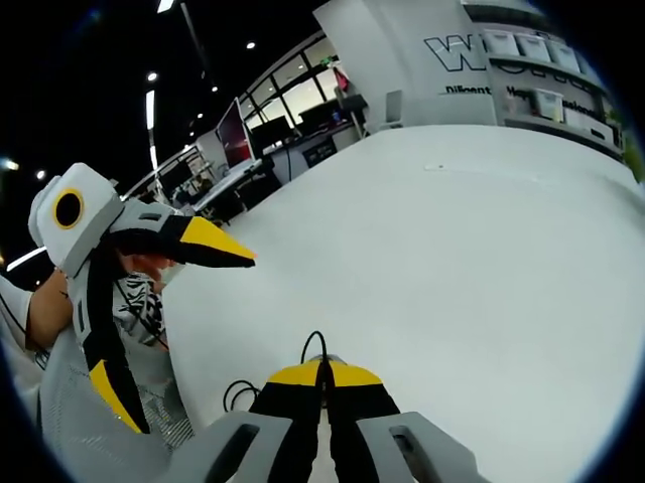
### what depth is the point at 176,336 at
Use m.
0.271 metres.

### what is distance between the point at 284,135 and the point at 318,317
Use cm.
287.8 centimetres.

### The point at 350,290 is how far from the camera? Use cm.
22.3 centimetres.

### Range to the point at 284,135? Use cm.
248.2 centimetres.

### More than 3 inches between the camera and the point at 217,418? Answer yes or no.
Yes.

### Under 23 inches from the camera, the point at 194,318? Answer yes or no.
Yes.

